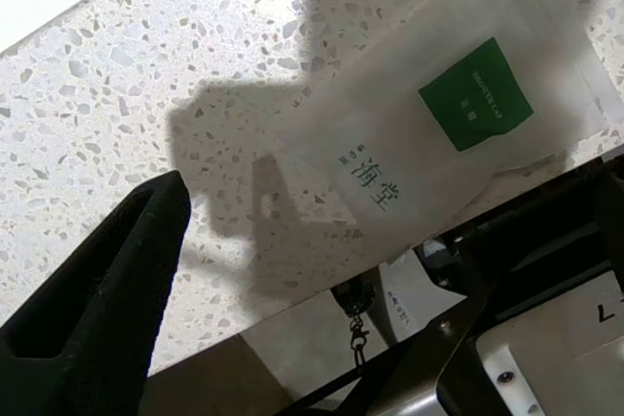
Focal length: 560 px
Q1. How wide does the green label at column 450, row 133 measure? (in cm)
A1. 2.9 centimetres

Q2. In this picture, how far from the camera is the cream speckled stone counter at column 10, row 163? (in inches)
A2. 7.8 inches

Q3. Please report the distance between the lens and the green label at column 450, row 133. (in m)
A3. 0.194 metres

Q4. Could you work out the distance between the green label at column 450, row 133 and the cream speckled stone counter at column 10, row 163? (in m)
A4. 0.157 metres

